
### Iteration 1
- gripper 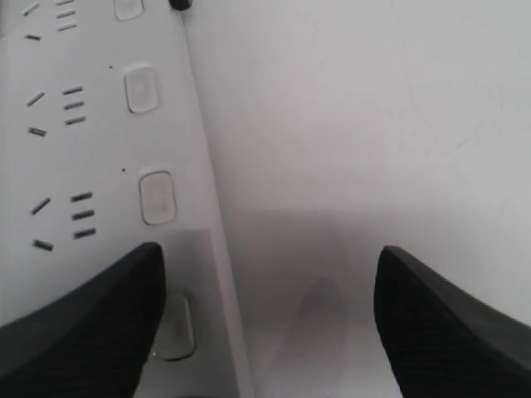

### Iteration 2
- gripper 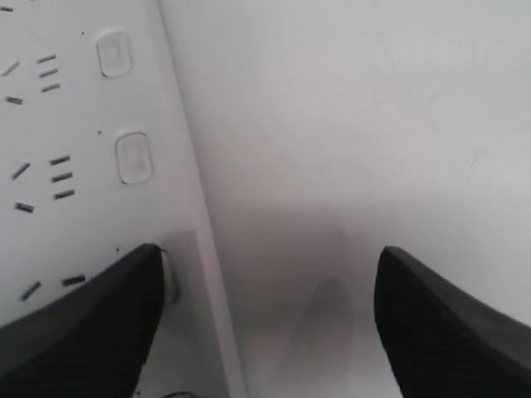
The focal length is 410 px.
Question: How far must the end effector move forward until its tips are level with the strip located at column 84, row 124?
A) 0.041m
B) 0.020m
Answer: A

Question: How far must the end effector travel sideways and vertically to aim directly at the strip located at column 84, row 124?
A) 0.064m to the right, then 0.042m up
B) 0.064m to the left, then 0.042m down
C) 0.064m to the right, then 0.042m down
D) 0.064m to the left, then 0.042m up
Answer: D

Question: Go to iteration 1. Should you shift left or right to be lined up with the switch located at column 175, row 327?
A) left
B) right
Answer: A

